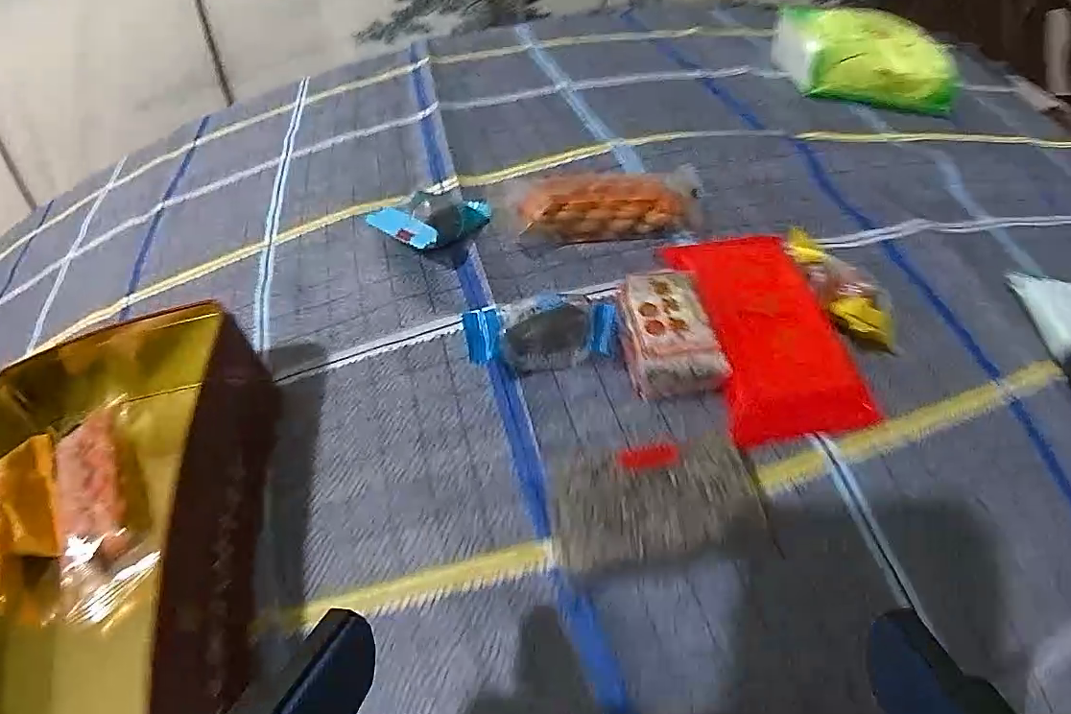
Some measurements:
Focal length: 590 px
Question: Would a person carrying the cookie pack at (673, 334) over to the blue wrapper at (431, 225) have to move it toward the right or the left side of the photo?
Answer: left

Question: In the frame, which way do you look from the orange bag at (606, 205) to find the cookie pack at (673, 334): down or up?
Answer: down

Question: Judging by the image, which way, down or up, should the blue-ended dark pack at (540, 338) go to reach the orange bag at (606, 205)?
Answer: up

